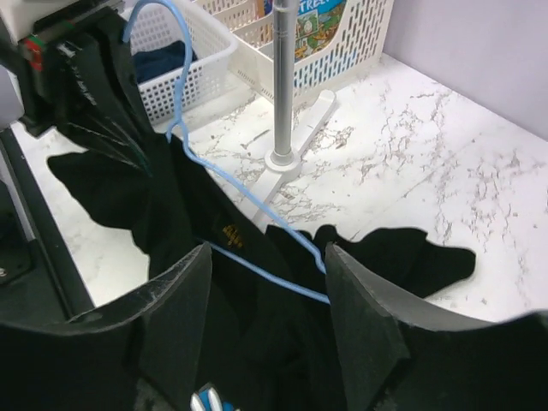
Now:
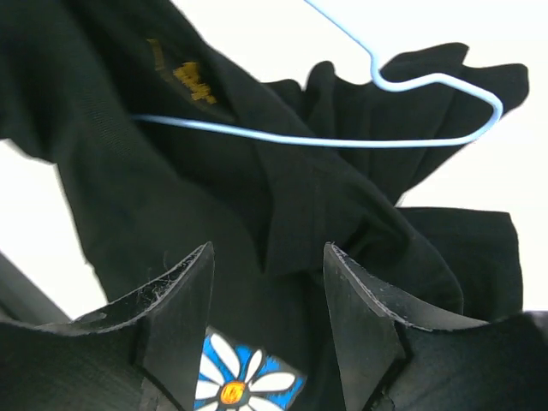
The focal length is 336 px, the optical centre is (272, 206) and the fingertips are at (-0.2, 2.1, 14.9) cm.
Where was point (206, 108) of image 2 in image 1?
[236, 249]
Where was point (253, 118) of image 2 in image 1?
[259, 260]
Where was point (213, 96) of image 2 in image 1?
[241, 243]
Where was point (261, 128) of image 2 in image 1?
[262, 266]
